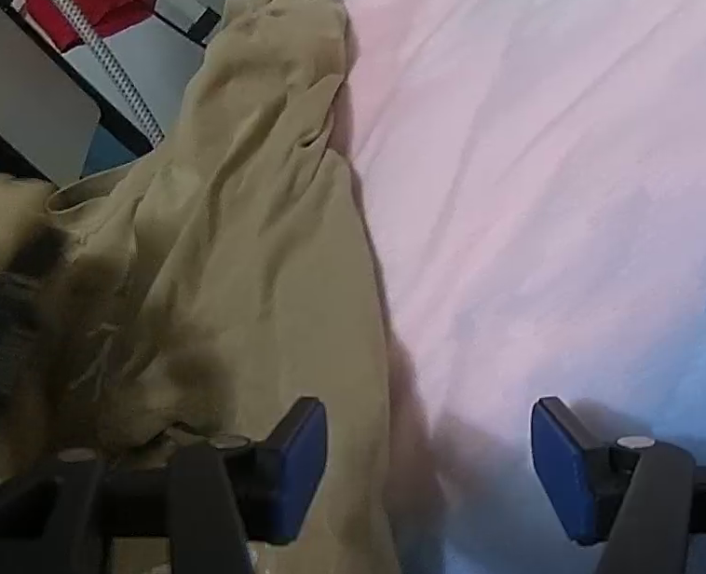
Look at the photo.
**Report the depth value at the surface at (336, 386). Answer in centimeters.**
about 23.3 cm

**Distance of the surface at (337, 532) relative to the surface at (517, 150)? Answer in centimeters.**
about 14.3 cm

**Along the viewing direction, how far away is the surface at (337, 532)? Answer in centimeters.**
about 19.3 cm

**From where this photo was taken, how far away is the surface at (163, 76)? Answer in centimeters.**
about 154.7 cm

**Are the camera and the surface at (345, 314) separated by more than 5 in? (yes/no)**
yes

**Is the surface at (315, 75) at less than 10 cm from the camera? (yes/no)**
no

